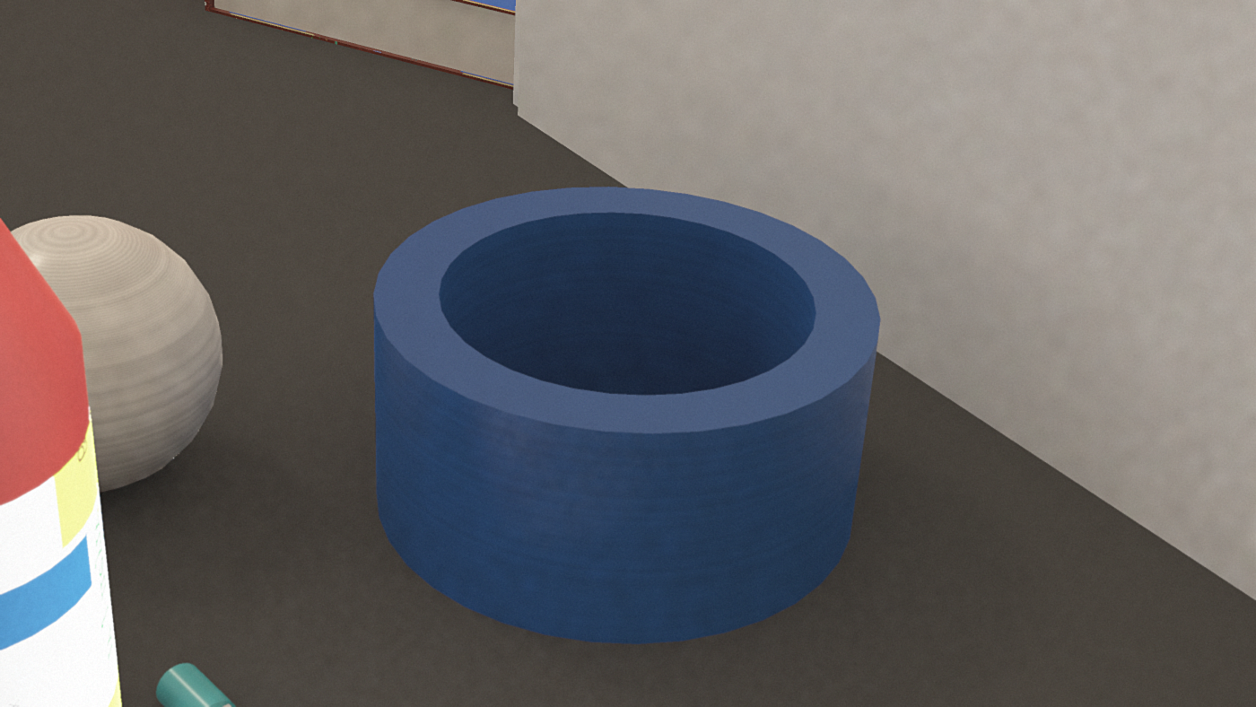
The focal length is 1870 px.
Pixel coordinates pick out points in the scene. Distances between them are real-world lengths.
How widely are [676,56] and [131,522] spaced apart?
0.649 ft

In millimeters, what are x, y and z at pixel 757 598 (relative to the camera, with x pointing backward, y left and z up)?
(-363, -25, -48)

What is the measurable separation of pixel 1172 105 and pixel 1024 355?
0.074m

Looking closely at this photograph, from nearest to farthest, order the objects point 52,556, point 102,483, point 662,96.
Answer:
1. point 52,556
2. point 102,483
3. point 662,96

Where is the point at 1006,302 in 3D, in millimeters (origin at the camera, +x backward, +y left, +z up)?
(-419, -85, 11)

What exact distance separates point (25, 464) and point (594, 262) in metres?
0.178

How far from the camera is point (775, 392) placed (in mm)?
349

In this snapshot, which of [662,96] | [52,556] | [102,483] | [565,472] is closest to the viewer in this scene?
[52,556]

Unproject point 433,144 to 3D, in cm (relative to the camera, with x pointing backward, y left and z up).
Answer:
(-55.1, 5.7, 6.1)

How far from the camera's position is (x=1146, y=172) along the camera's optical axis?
37.6 centimetres

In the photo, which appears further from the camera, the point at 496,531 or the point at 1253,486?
the point at 1253,486

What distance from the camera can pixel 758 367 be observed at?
413 mm

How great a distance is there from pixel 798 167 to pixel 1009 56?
3.18 inches

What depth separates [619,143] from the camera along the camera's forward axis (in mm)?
531

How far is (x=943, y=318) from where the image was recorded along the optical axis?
43.8 cm

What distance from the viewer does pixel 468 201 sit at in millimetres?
520

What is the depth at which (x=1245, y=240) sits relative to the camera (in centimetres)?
36.0

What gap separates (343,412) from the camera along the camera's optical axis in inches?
16.66

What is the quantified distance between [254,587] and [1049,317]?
0.179m

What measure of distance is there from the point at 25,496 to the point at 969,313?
23.6 centimetres

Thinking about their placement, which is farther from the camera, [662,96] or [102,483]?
[662,96]

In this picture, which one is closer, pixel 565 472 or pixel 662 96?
pixel 565 472

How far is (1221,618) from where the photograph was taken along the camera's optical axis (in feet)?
1.232
